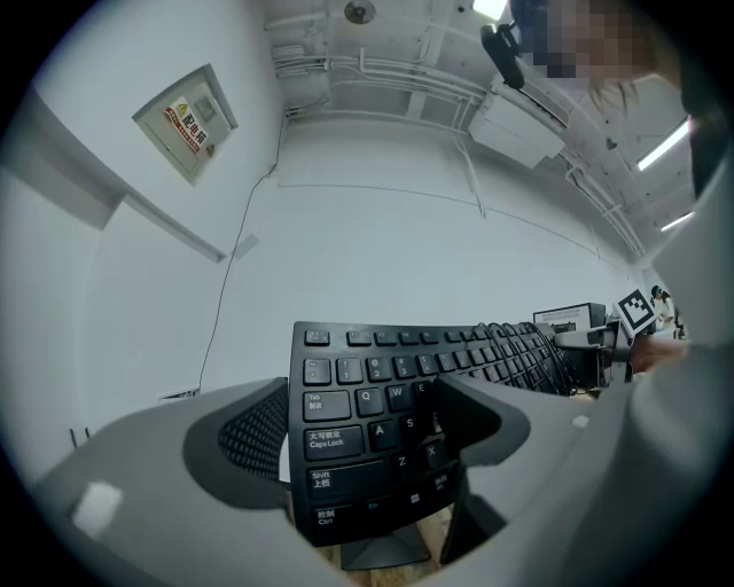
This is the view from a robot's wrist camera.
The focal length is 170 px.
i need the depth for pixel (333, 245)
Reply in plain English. Looks like 329 mm.
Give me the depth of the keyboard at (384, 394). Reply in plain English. Close to 84 mm.
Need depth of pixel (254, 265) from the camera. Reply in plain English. 303 mm, roughly.
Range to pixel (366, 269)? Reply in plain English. 328 mm, roughly.
